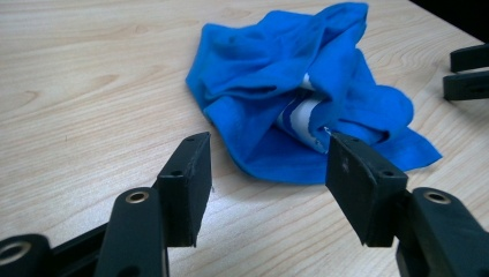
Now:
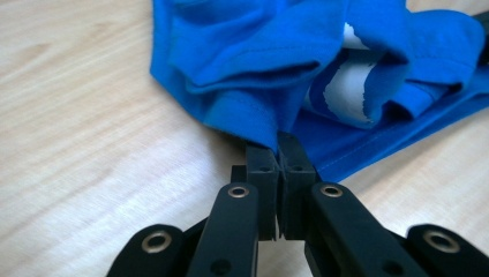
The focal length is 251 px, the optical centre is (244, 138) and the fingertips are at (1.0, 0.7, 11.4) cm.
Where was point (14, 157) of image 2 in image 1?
[86, 154]
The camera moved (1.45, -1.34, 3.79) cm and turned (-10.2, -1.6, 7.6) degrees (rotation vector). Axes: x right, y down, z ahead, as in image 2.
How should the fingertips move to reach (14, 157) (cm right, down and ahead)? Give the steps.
In image 1: (86, 154)
Lens distortion: small
With the camera's turn undone = (86, 154) rotated by (10.2, 1.6, -7.6) degrees = (97, 129)
Disparity in x = 97 - 14 = 83 px
Pixels from centre = 97 - 244 = -147 px
Depth = (focal length × move right - pixels from centre × move ahead) / disparity = (251 × 1.45 - (-147) × 3.79) / 83 = (363.95 - (-557.13)) / 83 = 921.08 / 83 = 11.1 cm
Right of the camera = (x - centre x) × depth / focal length = (14 - 244) × 11.1 / 251 = -10.2 cm
Down from the camera = (y - centre y) × depth / focal length = (157 - 138) × 11.1 / 251 = 0.8 cm
From the fingertips = (right, down, depth) - fingertips = (-10.2, 0.8, 11.1) - (1.0, 0.7, 11.4) = (-11.2, 0.1, -0.3) cm
Between the fingers? no
